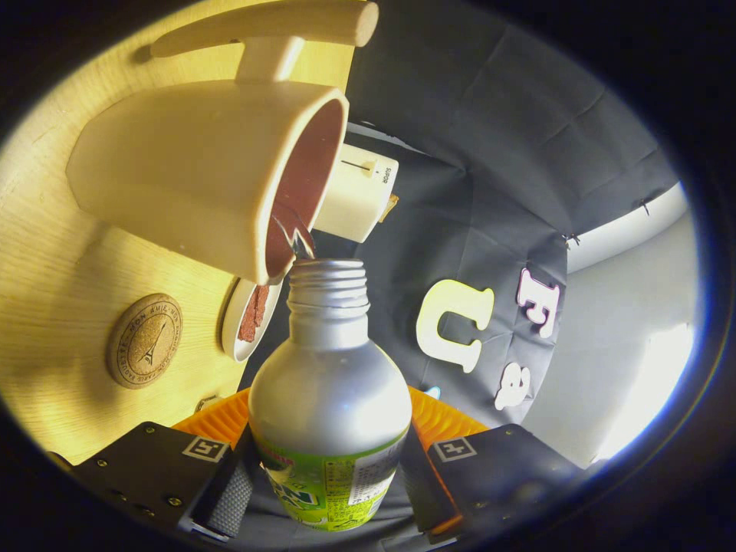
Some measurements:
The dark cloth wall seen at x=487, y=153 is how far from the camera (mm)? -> 764
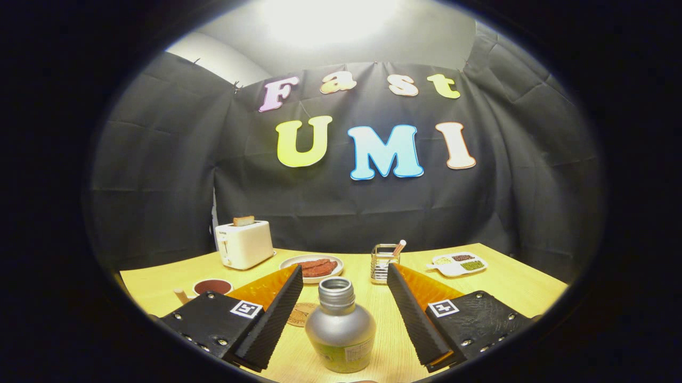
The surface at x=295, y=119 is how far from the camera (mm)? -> 832
